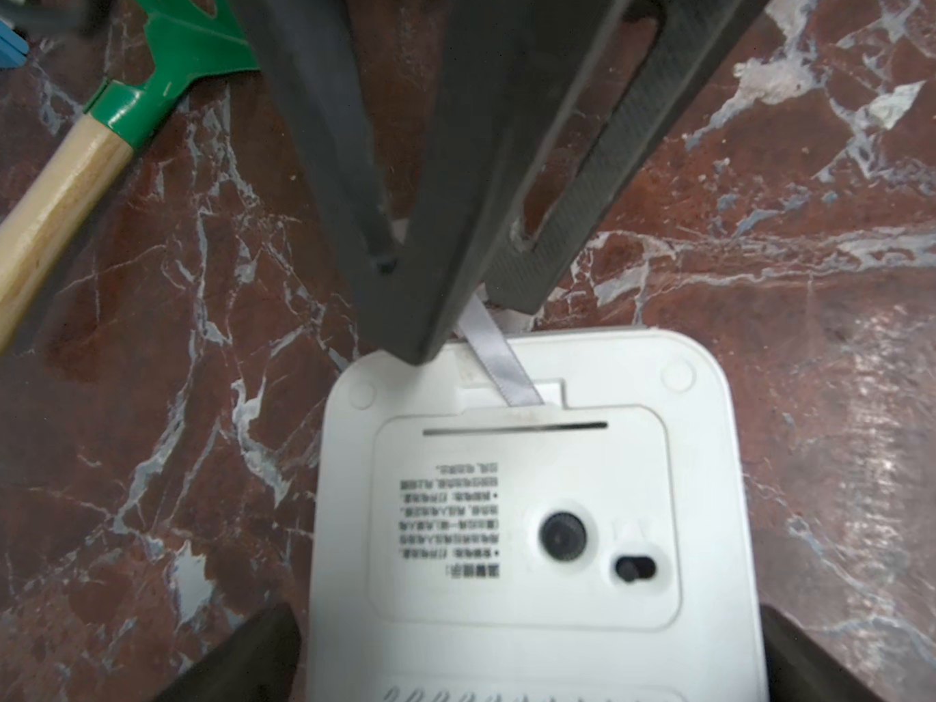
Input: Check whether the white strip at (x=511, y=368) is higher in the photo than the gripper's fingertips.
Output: yes
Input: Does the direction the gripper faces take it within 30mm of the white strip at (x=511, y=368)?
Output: no
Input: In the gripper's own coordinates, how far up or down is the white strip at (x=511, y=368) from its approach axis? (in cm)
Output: 4.8 up
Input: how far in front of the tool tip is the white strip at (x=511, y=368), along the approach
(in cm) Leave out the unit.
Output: 1.7
